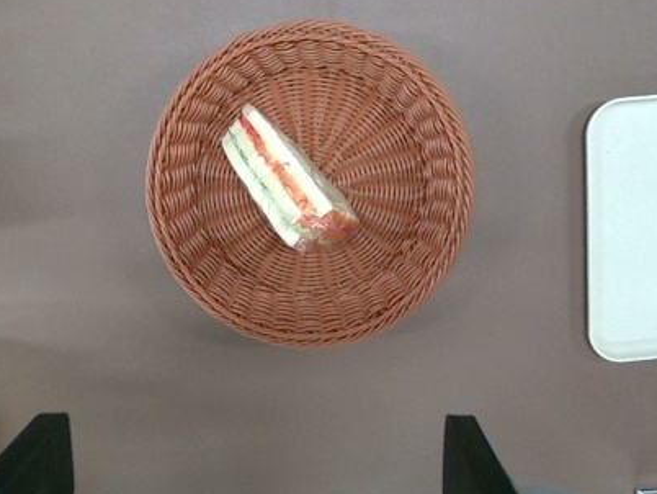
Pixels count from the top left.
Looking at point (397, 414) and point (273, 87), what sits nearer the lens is point (273, 87).
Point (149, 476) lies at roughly 685 millimeters from the camera.
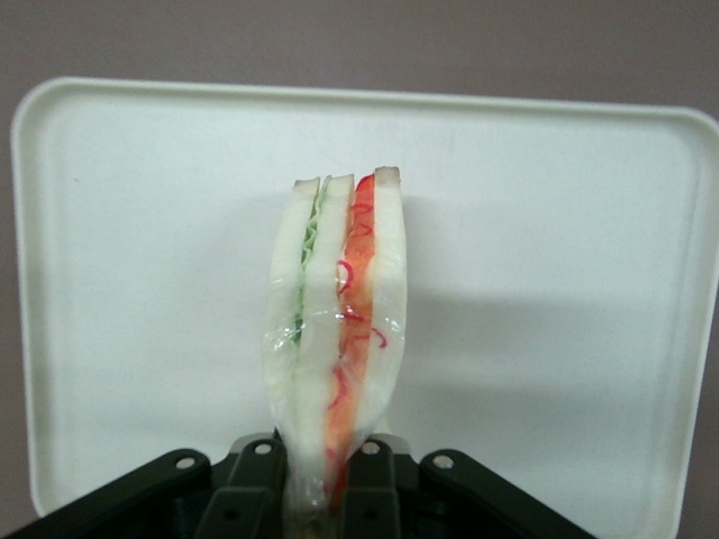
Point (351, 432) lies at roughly 120 millimeters from the camera.
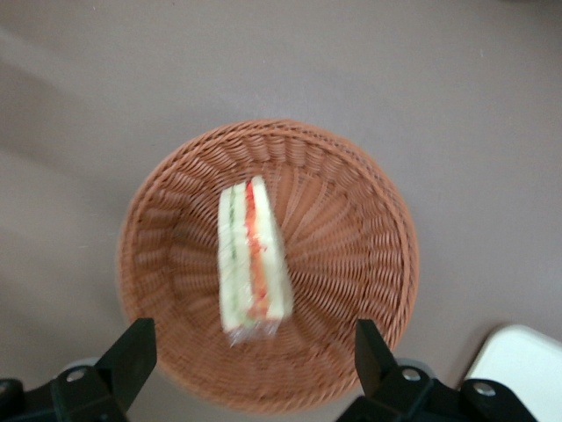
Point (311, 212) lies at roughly 365 millimeters from the camera.
